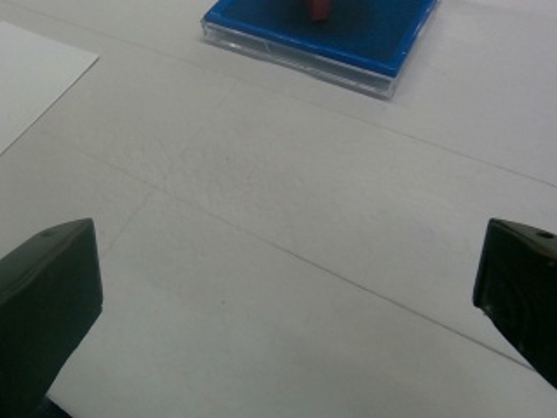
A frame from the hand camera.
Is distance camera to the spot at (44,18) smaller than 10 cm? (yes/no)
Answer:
no
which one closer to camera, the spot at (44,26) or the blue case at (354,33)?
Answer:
Closer: the blue case at (354,33)
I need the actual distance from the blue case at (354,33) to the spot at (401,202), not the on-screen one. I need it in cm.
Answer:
Around 11.3 cm, point to point.
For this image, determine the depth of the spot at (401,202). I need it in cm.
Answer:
19.7 cm.
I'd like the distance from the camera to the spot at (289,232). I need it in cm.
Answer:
It's about 19.0 cm away.
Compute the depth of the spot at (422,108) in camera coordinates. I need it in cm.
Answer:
22.7 cm.
